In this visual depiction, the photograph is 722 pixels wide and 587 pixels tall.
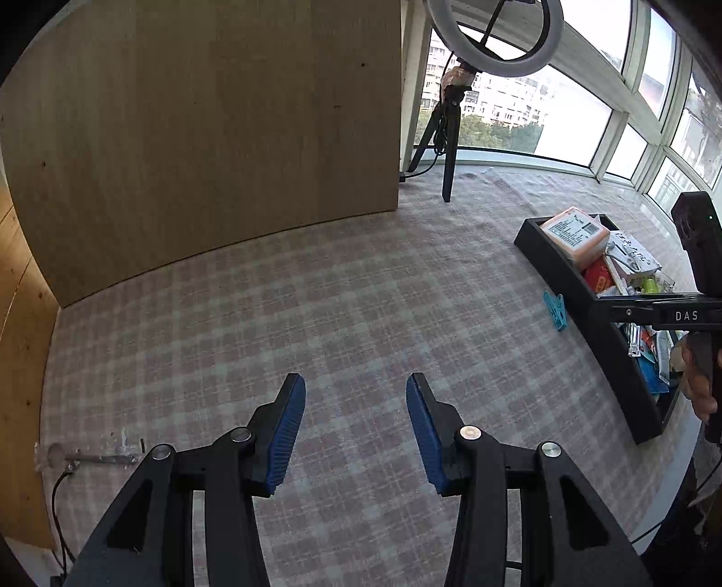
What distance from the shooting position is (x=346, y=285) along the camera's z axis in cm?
29.1

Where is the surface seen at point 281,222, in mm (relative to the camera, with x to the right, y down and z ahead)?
(-95, -86, 320)

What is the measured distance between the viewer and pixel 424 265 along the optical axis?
12.59 inches

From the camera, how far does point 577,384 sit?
23.3 cm

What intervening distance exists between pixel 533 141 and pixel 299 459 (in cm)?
88.1

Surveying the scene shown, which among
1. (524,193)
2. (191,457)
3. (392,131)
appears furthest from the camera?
(524,193)

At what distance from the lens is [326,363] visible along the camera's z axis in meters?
0.235

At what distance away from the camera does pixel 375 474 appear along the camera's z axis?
7.04 inches

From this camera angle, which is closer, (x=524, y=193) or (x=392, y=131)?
(x=392, y=131)

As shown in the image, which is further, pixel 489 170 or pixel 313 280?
pixel 489 170

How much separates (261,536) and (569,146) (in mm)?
1159

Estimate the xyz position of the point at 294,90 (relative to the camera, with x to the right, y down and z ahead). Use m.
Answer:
(-0.068, -0.211, 0.227)

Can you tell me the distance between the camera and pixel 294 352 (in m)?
0.239

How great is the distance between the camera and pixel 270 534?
0.139 metres

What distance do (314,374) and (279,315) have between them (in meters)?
0.070

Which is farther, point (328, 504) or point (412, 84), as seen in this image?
point (412, 84)

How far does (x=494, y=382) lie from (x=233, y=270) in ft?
0.973

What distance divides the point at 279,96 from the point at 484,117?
49.1cm

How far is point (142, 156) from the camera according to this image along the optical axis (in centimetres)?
19.3

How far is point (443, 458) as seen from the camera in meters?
0.068

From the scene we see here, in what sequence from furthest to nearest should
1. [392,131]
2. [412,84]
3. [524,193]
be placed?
[524,193] > [412,84] > [392,131]

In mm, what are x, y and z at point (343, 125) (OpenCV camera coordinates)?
(-19, -190, 275)

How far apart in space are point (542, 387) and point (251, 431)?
0.902ft
